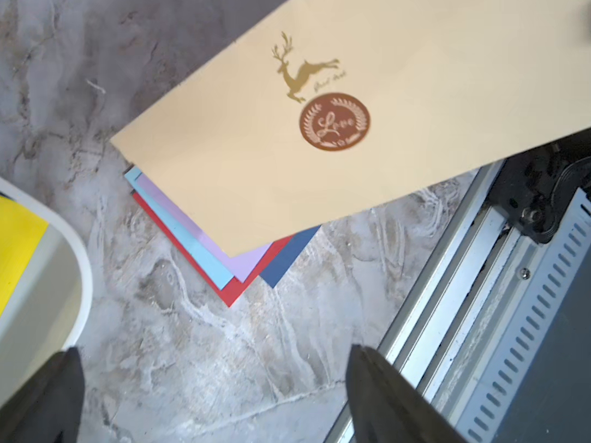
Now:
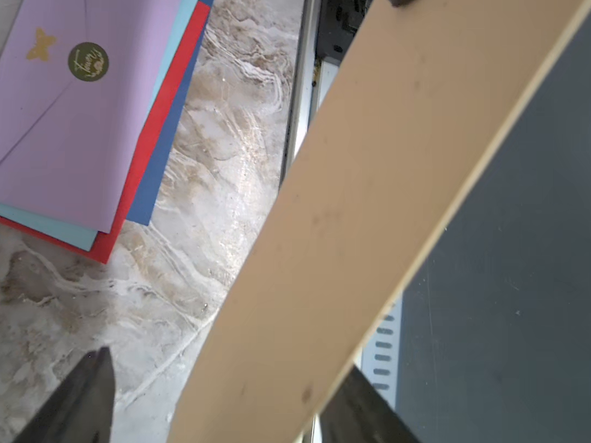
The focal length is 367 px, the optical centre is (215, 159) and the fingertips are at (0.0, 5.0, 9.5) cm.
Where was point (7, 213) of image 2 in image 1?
[169, 222]
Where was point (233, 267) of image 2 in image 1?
[330, 362]
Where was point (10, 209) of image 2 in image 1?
[173, 220]
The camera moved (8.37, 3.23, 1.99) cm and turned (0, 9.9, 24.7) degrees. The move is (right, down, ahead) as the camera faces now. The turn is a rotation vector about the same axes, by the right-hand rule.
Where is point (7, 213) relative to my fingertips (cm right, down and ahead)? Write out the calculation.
Match in image 1: (169, 222)
Lens distortion: small
Without the rotation = (169, 222) rotated by (0, -9.9, -24.7) degrees = (137, 252)
Disparity in x = 137 - 7 = 130 px
Pixels from centre = 137 - 215 = -78 px
Depth = (focal length * move right - pixels from centre * move ahead) / disparity = (367 * 8.37 - (-78) * 1.99) / 130 = (3071.79 - (-155.22)) / 130 = 3227.01 / 130 = 24.8 cm
Right of the camera: about -14.0 cm
Down from the camera: about 3.3 cm
From the fingertips = (right, down, depth) - fingertips = (-14.0, 3.3, 24.8) - (0.0, 5.0, 9.5) = (-14.0, -1.7, 15.3) cm
If I closed now, would that point be between the fingertips? no
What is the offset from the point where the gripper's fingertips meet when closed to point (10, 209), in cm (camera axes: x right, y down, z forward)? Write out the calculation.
Match in image 1: (173, 220)
Lens distortion: small
Without the rotation = (173, 220) rotated by (0, -9.9, -24.7) degrees = (140, 248)
Disparity in x = 140 - 10 = 130 px
Pixels from centre = 140 - 215 = -75 px
Depth = (focal length * move right - pixels from centre * move ahead) / disparity = (367 * 8.37 - (-75) * 1.99) / 130 = (3071.79 - (-149.25)) / 130 = 3221.04 / 130 = 24.8 cm
Right of the camera: about -13.8 cm
Down from the camera: about 3.1 cm
From the fingertips = (right, down, depth) - fingertips = (-13.8, 3.1, 24.8) - (0.0, 5.0, 9.5) = (-13.8, -1.9, 15.3) cm
If I closed now, would that point be between the fingertips? no
